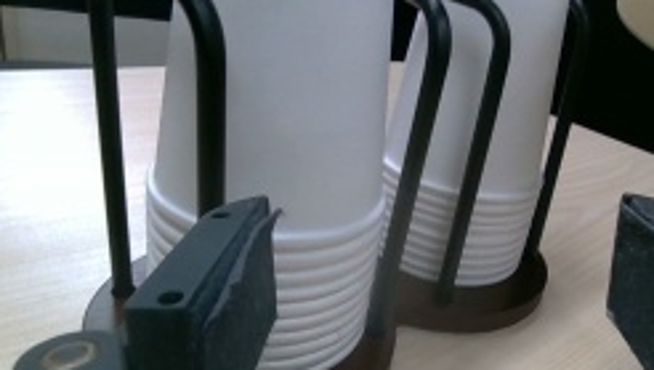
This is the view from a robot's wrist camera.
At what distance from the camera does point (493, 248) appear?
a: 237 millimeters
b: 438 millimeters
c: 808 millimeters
a
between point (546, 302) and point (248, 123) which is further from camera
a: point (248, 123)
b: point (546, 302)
b
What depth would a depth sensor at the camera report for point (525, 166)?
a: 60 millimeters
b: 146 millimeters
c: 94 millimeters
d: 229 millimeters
d
